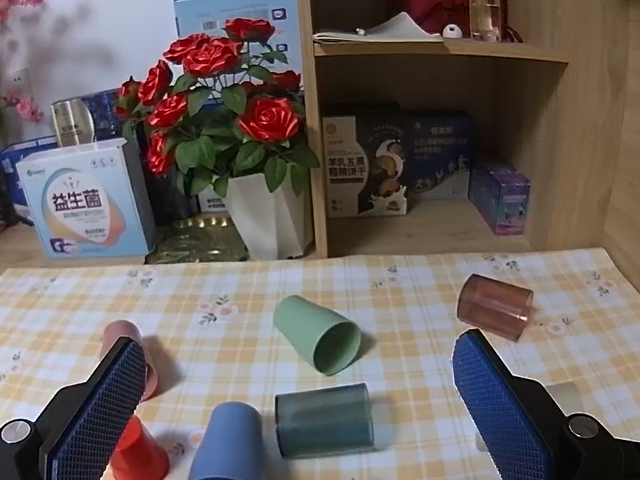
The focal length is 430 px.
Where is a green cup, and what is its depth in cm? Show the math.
Position in the image: (293, 315)
Edges: (280, 301), (353, 360)
Span in pixels = √((353 - 280)² + (360 - 301)²) = 94 px
Actual span ≈ 11.9 cm
Depth = focal length · actual span / span in pixels = 430 · 11.9 / 94 = 54.4 cm
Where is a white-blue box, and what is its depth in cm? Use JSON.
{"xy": [86, 194], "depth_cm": 78.9}
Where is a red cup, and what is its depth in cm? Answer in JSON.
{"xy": [139, 462], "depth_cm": 34.9}
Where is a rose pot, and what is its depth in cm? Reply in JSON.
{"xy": [274, 222], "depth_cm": 71.7}
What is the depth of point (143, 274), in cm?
73.0
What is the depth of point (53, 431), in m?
0.071
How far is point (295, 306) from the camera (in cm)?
53.3
